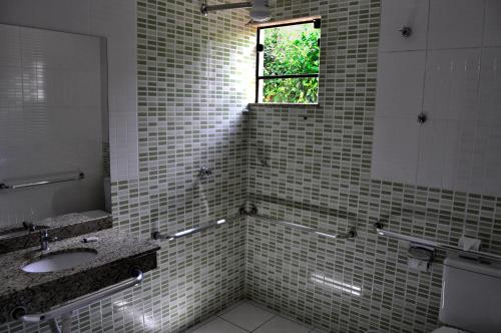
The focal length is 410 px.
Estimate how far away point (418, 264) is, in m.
2.359
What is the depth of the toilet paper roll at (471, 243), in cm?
221.3
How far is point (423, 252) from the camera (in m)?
2.391
